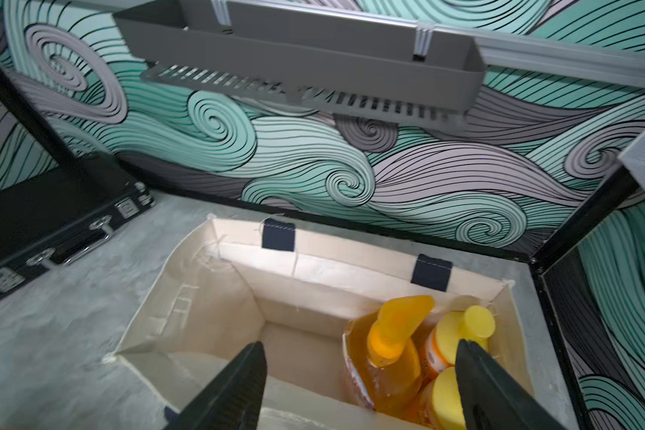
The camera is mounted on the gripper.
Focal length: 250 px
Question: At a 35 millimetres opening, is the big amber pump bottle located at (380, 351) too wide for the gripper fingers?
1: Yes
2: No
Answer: 1: Yes

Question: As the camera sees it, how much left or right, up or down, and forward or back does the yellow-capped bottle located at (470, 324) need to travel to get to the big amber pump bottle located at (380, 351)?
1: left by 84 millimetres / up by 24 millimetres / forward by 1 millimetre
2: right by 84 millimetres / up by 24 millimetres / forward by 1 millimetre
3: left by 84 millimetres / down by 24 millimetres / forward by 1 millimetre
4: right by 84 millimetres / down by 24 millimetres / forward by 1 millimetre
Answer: 3: left by 84 millimetres / down by 24 millimetres / forward by 1 millimetre

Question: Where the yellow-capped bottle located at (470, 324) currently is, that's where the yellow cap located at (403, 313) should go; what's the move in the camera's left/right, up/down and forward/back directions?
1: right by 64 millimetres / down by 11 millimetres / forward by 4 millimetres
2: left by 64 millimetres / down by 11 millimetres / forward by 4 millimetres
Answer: 1: right by 64 millimetres / down by 11 millimetres / forward by 4 millimetres

